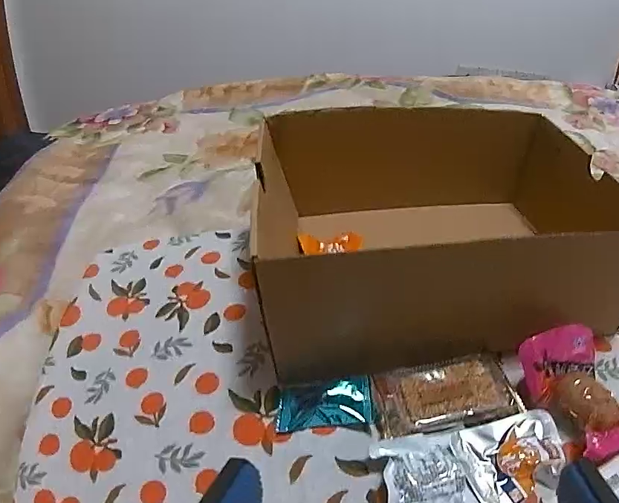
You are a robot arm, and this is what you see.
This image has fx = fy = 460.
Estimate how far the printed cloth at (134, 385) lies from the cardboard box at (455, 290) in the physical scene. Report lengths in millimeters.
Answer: 268 millimeters
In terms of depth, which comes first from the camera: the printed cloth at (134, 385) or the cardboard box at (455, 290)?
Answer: The cardboard box
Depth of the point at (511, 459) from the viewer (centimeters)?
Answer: 25.0 centimeters
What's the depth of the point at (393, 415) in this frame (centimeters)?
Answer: 29.5 centimeters
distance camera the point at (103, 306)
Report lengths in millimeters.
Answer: 435 millimeters
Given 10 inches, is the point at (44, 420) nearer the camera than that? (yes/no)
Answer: No
